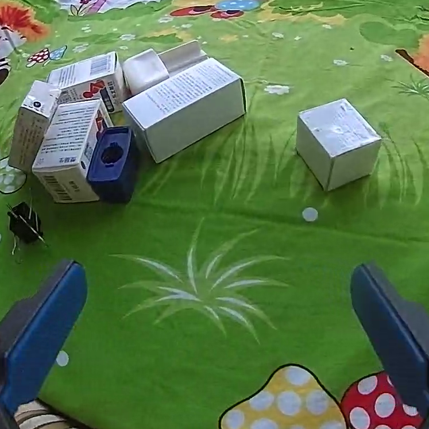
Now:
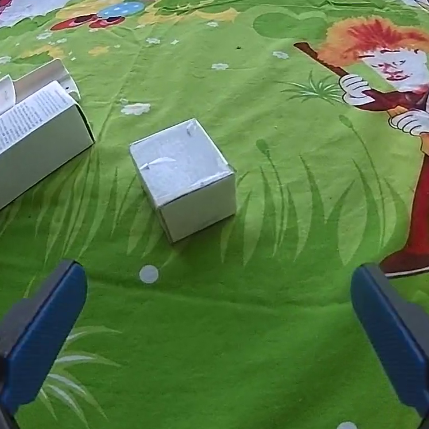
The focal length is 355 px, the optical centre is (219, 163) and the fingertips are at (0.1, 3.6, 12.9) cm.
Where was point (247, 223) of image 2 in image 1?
[379, 181]
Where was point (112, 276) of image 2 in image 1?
[278, 216]
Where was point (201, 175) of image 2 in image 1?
[359, 138]
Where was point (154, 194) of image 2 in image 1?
[327, 149]
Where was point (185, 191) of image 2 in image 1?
[350, 148]
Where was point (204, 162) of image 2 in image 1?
[359, 129]
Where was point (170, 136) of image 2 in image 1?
[330, 109]
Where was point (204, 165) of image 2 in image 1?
[360, 131]
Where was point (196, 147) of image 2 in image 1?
[350, 119]
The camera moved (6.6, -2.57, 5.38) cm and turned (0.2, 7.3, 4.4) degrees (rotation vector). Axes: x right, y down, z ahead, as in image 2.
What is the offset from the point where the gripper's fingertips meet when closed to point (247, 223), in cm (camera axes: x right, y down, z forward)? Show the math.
Same point in image 1: (379, 181)
Lens distortion: too large to triangulate
Depth by eye ≈ 18.3 cm
Right of the camera = (x - centre x) * depth / focal length = (247 - 219) * 18.3 / 355 = 1.4 cm
Down from the camera = (y - centre y) * depth / focal length = (223 - 163) * 18.3 / 355 = 3.1 cm
From the fingertips = (right, down, depth) - fingertips = (1.4, 3.1, 18.3) - (0.1, 3.6, 12.9) = (1.3, -0.5, 5.4) cm
Between the fingers? no
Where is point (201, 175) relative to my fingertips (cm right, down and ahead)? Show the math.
Same point in image 1: (359, 138)
Lens distortion: too large to triangulate
Depth by eye ≈ 16.2 cm
Right of the camera = (x - centre x) * depth / focal length = (201 - 219) * 16.2 / 355 = -0.8 cm
Down from the camera = (y - centre y) * depth / focal length = (175 - 163) * 16.2 / 355 = 0.5 cm
From the fingertips = (right, down, depth) - fingertips = (-0.8, 0.5, 16.2) - (0.1, 3.6, 12.9) = (-0.9, -3.1, 3.3) cm
Between the fingers? no
